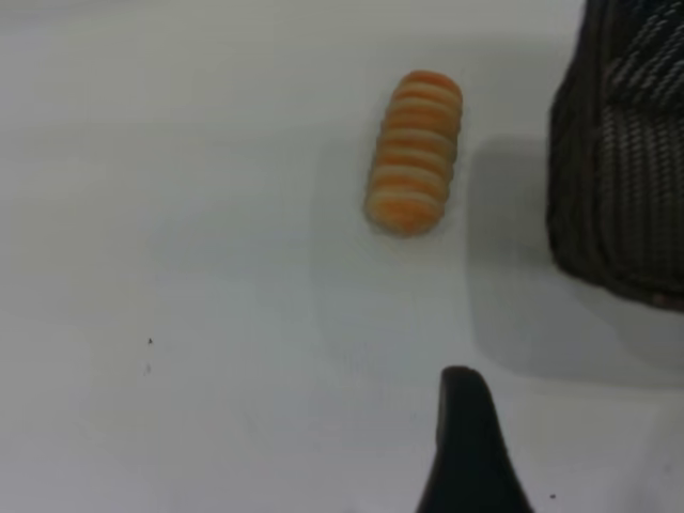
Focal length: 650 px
Input: Give a pixel on the long bread, and its distance along the optical axis in cm. Don't guess: give "can't see it" if it isn't shown.
Output: (414, 152), 51.3 cm
